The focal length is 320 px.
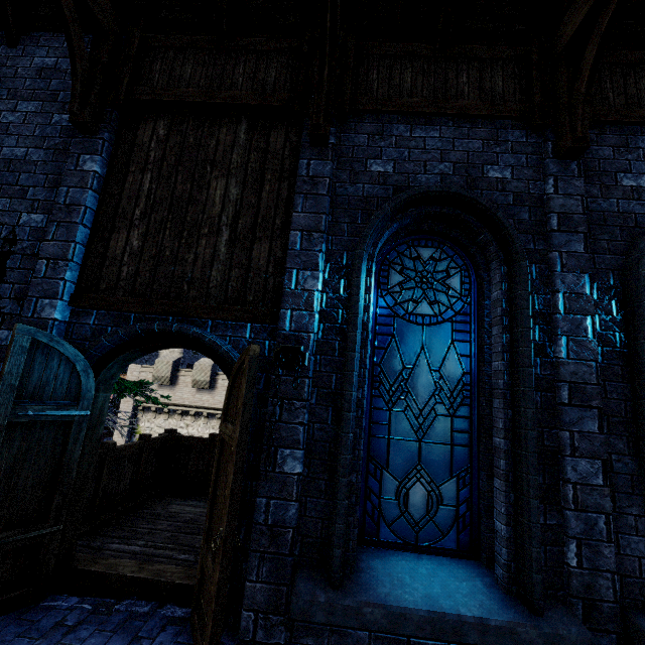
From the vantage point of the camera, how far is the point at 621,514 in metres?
3.12

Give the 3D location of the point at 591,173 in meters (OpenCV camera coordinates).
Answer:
(3.26, -1.80, 3.91)

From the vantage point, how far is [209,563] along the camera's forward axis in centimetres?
290

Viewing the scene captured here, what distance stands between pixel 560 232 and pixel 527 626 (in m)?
3.83

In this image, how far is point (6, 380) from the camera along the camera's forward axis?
3.05 meters

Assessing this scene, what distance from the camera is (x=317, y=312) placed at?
3635 mm

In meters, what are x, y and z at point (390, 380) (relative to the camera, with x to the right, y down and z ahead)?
(0.82, 0.70, 3.87)

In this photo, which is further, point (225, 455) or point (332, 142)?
point (332, 142)

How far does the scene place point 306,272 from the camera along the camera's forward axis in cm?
371

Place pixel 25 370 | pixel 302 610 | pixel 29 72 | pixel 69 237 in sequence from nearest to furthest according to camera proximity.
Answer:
pixel 302 610, pixel 25 370, pixel 69 237, pixel 29 72

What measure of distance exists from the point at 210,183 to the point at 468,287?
356 centimetres

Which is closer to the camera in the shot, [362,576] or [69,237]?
[362,576]

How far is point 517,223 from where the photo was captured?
3.81 metres

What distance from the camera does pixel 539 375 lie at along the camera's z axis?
343cm

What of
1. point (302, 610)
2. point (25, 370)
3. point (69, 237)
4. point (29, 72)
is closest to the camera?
point (302, 610)

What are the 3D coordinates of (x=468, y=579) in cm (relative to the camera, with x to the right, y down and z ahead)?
(141, 250, 312)

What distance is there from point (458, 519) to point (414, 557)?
62cm

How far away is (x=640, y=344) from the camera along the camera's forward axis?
3.31 metres

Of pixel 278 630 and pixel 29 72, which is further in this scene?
pixel 29 72

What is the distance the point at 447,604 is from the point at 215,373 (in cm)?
2359

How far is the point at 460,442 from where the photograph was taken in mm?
3691

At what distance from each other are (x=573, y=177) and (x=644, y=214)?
2.96 feet

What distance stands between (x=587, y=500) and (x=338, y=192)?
13.6 feet
